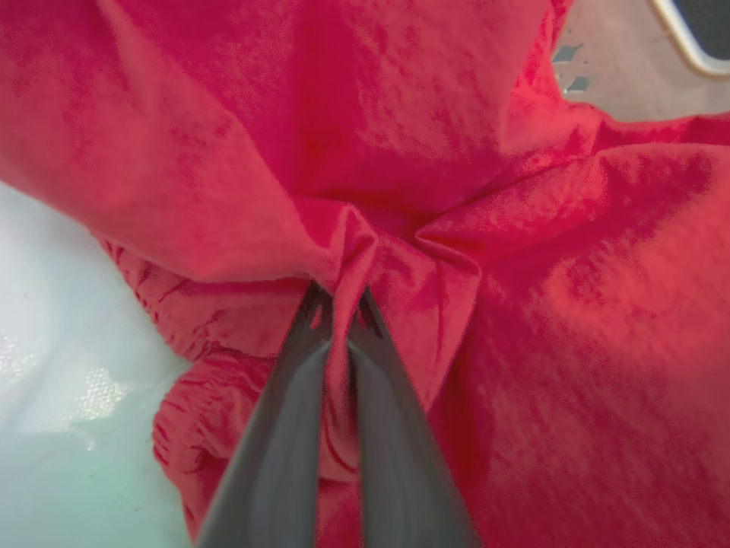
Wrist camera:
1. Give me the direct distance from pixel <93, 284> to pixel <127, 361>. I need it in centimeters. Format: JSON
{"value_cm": 3.0}
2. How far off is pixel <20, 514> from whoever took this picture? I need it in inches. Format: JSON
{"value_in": 4.2}
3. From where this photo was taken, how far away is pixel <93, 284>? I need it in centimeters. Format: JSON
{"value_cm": 12.0}
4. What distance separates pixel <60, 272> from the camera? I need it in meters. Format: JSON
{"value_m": 0.116}
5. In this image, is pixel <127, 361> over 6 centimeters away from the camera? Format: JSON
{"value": true}
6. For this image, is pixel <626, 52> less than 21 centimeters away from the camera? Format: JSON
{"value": true}
